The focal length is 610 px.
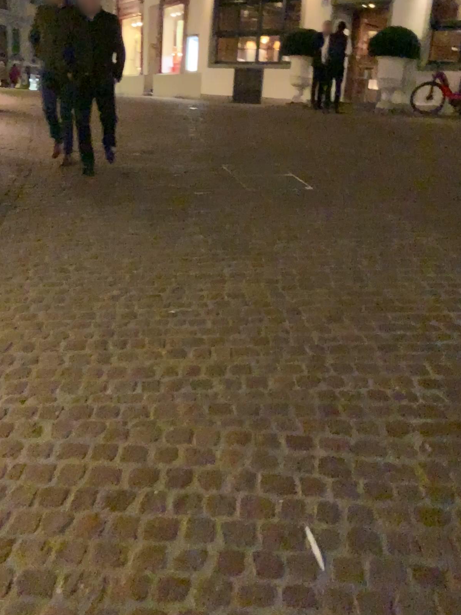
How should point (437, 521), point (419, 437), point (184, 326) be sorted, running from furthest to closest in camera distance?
point (184, 326) → point (419, 437) → point (437, 521)

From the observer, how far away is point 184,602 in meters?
1.58

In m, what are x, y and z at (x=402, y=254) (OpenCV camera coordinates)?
(1.15, -0.36, 4.11)

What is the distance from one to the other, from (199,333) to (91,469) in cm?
106

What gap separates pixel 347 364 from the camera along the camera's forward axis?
2740mm

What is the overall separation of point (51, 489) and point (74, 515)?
15cm

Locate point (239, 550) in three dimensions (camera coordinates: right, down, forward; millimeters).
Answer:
(26, 679, 1741)

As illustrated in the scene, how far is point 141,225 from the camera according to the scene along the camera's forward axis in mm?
4532

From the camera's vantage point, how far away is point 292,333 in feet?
9.86

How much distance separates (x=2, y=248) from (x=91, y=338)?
150 centimetres

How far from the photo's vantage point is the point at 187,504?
1.91 meters

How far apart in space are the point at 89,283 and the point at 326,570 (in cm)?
229

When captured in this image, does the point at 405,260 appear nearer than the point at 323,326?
No

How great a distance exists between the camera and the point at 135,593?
5.25 ft

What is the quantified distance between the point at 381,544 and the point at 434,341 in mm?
1401

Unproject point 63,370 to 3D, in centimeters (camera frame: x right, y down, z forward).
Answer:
(-71, 27, 263)

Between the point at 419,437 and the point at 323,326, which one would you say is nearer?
the point at 419,437

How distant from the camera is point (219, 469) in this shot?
2.06 m

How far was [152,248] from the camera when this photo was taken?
4.09 metres

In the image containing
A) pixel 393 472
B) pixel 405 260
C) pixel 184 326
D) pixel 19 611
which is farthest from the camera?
pixel 405 260

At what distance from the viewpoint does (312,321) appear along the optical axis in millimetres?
3135

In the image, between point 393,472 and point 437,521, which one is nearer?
point 437,521

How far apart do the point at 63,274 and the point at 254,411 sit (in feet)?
5.77
